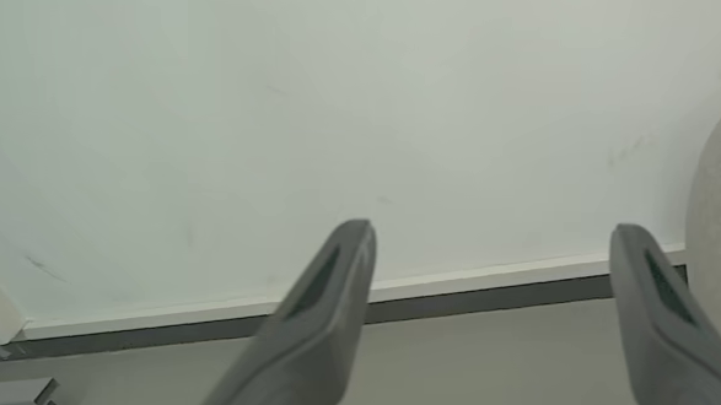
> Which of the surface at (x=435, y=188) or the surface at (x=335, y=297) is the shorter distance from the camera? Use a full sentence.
Out of the surface at (x=435, y=188) and the surface at (x=335, y=297), closest to the camera is the surface at (x=335, y=297).
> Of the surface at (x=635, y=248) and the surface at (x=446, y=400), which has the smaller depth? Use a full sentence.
Checking the surface at (x=635, y=248) against the surface at (x=446, y=400), the one with less depth is the surface at (x=635, y=248).
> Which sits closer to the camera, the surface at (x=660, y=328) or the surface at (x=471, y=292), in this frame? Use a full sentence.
From the camera's viewpoint, the closer of the surface at (x=660, y=328) and the surface at (x=471, y=292) is the surface at (x=660, y=328).
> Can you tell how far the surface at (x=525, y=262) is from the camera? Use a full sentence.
The z-distance from the camera to the surface at (x=525, y=262) is 731 mm.
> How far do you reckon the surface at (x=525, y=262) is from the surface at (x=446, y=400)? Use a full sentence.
Measured in 3D, the distance from the surface at (x=525, y=262) to the surface at (x=446, y=400) is 193 mm.
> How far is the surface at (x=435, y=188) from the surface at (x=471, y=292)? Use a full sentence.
A string stretched from the surface at (x=435, y=188) to the surface at (x=471, y=292) would measure 168 mm.
